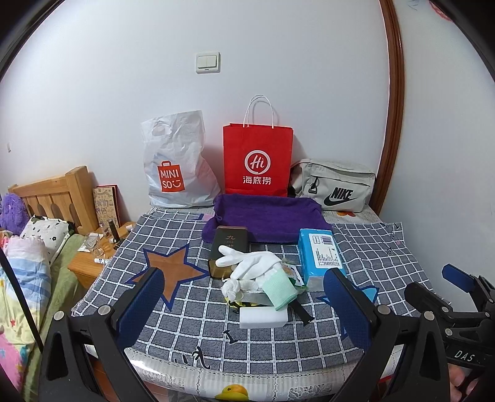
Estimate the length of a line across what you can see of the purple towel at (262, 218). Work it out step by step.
Physical span ~ 34.7 cm
Endpoints: (211, 218), (324, 219)
Span in the image = sqrt((324 - 211)**2 + (219 - 218)**2) = 113 px
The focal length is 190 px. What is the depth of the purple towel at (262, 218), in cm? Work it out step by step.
Depth = focal length * physical span / span in the image = 190 * 34.7 / 113 = 58.3 cm
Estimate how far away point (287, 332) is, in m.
0.297
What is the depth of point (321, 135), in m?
0.674
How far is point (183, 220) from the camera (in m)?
0.582
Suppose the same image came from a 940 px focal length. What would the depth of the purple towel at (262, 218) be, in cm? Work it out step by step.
Depth = focal length * physical span / span in the image = 940 * 34.7 / 113 = 288.7 cm
